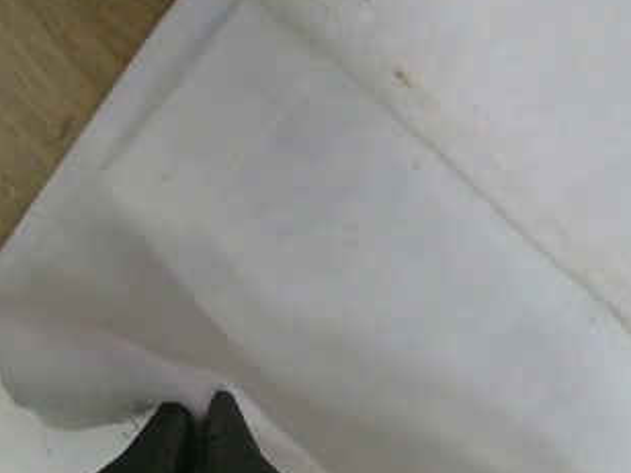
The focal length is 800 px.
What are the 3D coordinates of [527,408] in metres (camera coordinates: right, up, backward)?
(0.050, -0.041, -0.192)

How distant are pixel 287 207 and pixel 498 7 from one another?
5.5 centimetres

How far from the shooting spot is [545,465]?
0.198 metres

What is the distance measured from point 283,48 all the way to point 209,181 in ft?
0.098

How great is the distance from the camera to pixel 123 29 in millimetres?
152

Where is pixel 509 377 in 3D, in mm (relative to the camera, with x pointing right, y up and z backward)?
(44, -33, -188)

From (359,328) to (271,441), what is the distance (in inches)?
1.38

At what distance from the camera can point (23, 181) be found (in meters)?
0.159

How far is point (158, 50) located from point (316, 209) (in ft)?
0.147

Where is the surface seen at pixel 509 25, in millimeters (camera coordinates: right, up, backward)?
(36, 39, -160)

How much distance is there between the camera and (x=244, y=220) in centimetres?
16.8

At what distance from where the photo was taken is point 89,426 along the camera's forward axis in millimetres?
178

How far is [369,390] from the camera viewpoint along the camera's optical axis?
18.5cm

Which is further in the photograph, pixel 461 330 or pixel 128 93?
pixel 461 330

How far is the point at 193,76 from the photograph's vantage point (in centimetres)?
15.7

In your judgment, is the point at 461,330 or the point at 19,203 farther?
the point at 461,330

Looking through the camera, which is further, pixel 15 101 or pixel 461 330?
pixel 461 330

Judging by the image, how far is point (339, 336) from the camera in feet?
0.589

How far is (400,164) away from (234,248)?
1.51 inches

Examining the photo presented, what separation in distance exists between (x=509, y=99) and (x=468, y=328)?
51 mm

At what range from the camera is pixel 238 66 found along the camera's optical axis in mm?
157
